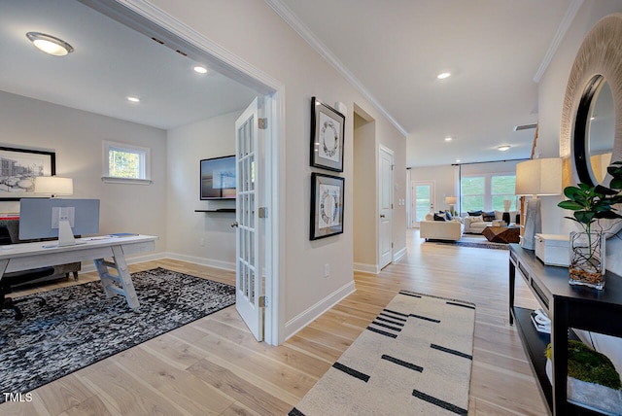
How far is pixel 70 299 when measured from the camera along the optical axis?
112 inches

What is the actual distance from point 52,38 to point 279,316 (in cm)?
309

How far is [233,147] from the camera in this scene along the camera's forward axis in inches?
160

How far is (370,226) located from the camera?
384cm

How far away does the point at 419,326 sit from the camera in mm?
2223

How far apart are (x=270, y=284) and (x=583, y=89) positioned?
253 centimetres

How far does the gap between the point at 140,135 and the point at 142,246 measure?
289cm

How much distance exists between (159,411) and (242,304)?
1069 mm

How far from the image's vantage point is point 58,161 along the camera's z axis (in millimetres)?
3768

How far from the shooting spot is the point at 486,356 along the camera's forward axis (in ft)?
5.89

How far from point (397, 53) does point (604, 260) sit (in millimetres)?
2311

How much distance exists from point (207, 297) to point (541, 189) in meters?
3.30

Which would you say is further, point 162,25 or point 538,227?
point 538,227

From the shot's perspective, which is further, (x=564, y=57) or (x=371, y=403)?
(x=564, y=57)

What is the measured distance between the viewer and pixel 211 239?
14.3ft

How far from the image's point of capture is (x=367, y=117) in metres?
3.60

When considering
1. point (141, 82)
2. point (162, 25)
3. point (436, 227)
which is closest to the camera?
point (162, 25)

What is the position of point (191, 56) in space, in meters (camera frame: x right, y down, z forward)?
(-0.68, -0.87, 1.45)

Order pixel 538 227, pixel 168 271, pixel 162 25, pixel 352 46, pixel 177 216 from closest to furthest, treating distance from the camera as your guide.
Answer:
pixel 162 25
pixel 538 227
pixel 352 46
pixel 168 271
pixel 177 216

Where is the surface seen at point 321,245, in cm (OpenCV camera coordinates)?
(10, 36, 244)

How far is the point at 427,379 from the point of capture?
1.55 meters

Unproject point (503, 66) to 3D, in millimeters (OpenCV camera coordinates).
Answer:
(2116, -1551, 2775)

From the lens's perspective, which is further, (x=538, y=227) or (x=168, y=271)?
(x=168, y=271)
